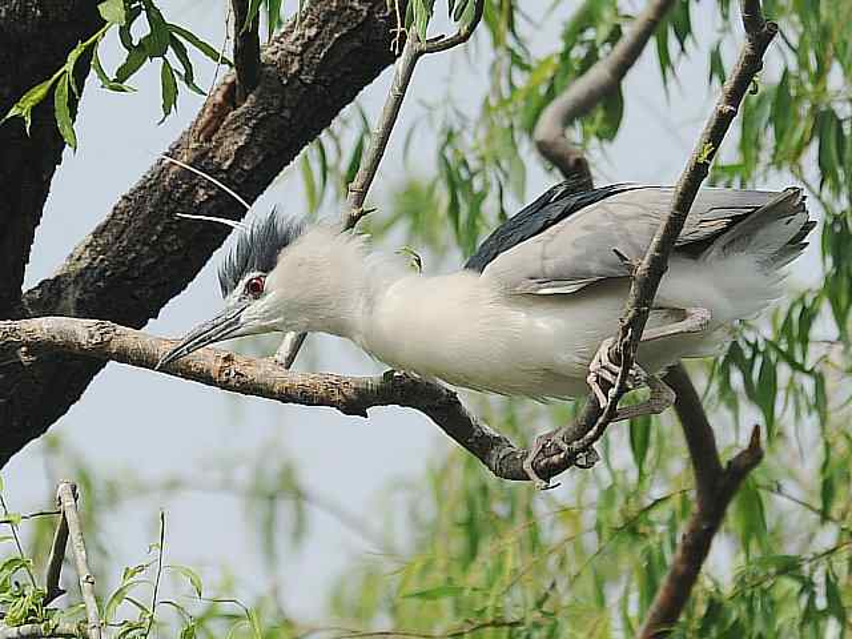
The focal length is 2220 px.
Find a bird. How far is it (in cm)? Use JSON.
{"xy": [521, 288], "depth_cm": 182.3}
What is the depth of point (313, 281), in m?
1.977
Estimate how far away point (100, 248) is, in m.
2.122
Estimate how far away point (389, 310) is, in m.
1.907
